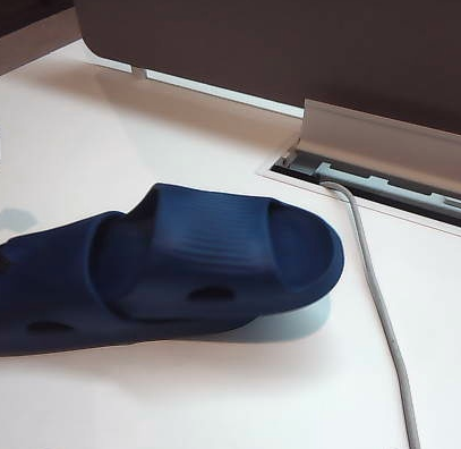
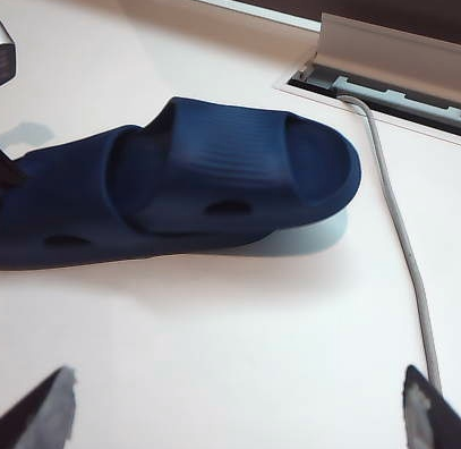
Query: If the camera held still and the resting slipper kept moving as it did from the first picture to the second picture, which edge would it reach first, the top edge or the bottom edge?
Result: the top edge
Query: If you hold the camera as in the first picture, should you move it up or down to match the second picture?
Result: down
